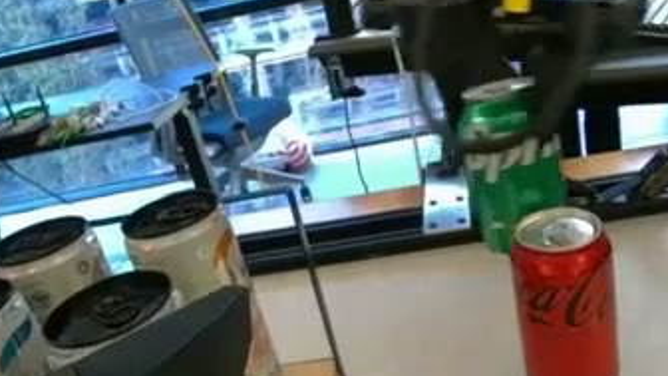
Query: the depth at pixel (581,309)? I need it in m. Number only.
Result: 0.387
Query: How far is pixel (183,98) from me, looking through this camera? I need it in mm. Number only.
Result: 2124
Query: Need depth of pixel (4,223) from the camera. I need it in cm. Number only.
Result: 361.3
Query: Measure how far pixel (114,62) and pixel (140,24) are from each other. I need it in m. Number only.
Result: 0.407
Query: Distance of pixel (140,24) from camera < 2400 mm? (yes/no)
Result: no
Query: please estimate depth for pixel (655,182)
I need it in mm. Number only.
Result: 599
